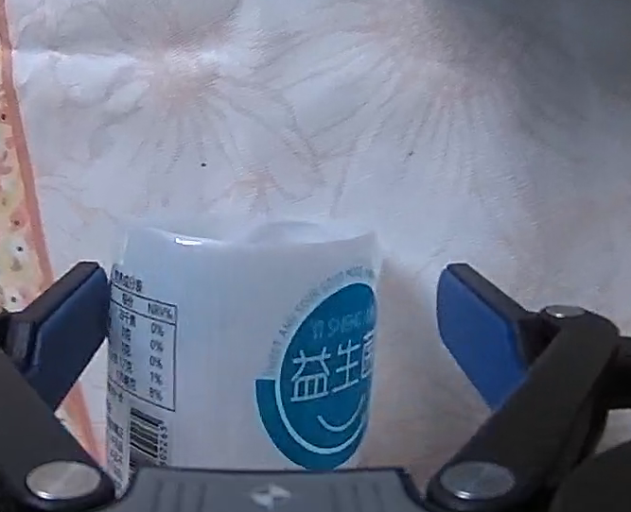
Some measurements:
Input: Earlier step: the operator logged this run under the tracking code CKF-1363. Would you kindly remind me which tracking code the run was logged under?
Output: CKF-1363
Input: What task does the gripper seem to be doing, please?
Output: Grasping a white container
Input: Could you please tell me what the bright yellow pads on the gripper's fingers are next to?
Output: The pads on the gripper's fingers are blue rather than yellow, and they are on either side of a white container.
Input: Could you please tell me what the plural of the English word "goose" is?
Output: Geese
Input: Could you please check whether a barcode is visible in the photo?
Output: Yes, it is.
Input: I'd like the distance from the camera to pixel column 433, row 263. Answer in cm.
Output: 16.8 centimeters
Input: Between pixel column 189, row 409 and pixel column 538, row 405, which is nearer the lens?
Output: pixel column 538, row 405
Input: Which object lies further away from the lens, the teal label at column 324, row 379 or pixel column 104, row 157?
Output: pixel column 104, row 157
